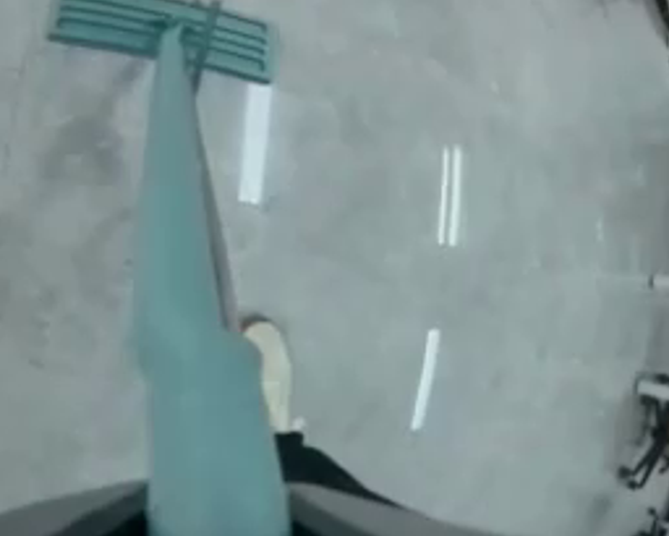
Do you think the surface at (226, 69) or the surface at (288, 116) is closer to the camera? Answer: surface at (226, 69)
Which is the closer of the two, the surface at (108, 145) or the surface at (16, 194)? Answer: surface at (16, 194)
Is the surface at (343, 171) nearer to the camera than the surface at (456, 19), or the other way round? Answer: surface at (343, 171)
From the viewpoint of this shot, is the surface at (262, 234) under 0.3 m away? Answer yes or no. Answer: no
